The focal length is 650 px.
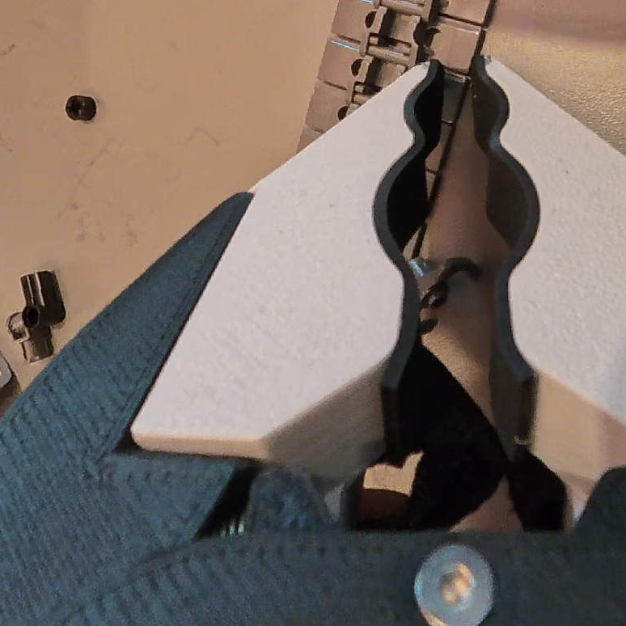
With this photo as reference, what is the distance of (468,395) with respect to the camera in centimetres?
16.1

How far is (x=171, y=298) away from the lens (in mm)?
86

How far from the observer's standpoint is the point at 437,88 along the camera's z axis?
11.8 centimetres

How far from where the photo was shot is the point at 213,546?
0.201 ft

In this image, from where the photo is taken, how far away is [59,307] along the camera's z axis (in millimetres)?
221

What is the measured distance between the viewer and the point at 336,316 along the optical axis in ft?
0.262

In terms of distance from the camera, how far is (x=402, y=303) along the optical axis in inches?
3.13
